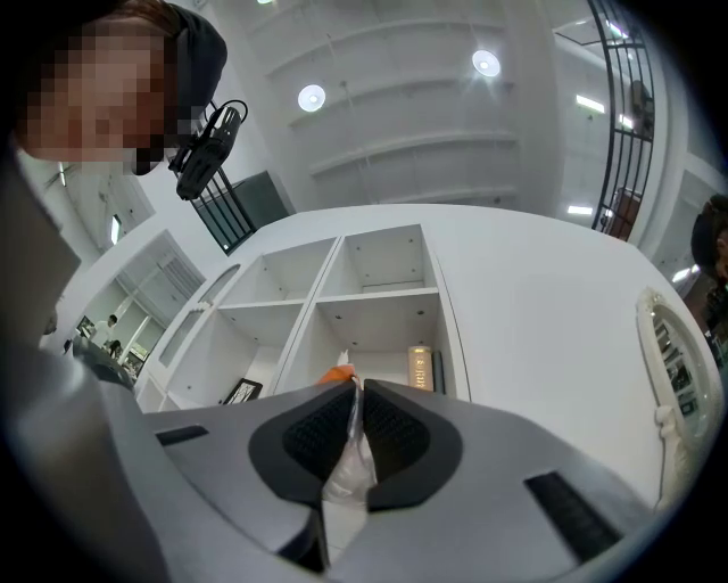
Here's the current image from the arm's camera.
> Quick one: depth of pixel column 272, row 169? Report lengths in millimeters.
2642 millimeters.
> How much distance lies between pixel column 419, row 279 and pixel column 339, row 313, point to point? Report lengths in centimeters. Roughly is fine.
39 centimeters.
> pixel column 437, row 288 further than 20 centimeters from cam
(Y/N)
Y.
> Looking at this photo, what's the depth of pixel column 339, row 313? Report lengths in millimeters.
375 millimeters.
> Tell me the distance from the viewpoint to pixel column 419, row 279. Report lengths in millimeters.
647 millimeters.
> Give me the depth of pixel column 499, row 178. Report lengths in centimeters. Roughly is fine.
299 centimeters.
